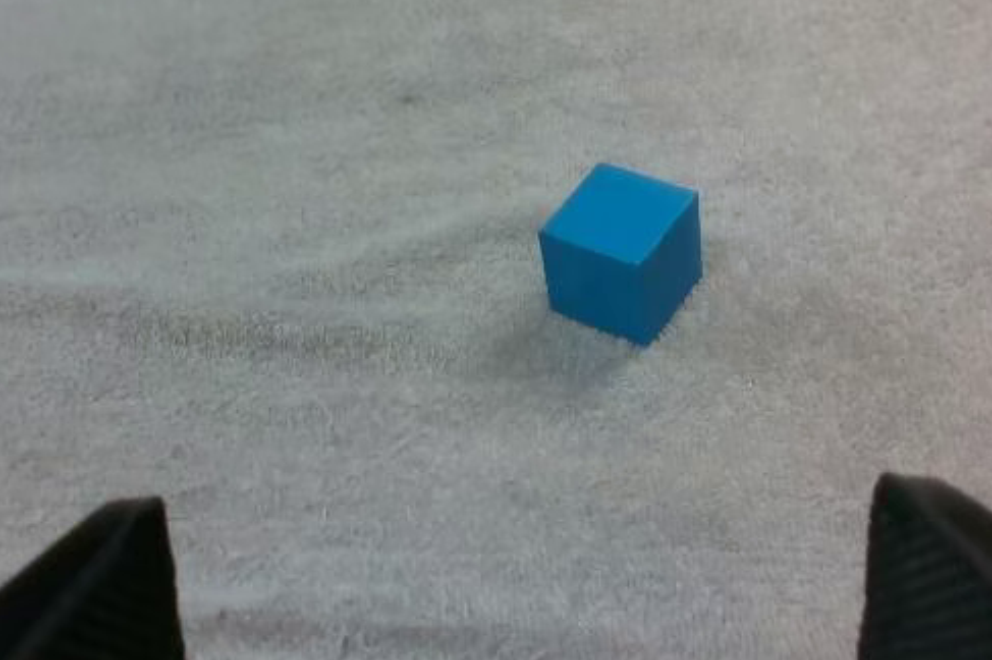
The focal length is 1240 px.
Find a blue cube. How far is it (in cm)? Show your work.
Location: (620, 251)
Edges: (593, 327), (649, 176)
Apparent span = sqrt((649 - 593)^2 + (327 - 176)^2) = 161 px
True span ≈ 5.6 cm
Depth = focal length * true span / apparent span = 1240 * 5.6 / 161 = 43.1 cm
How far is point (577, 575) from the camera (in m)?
0.375
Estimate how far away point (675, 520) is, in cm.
38.1
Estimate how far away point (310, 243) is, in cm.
50.0
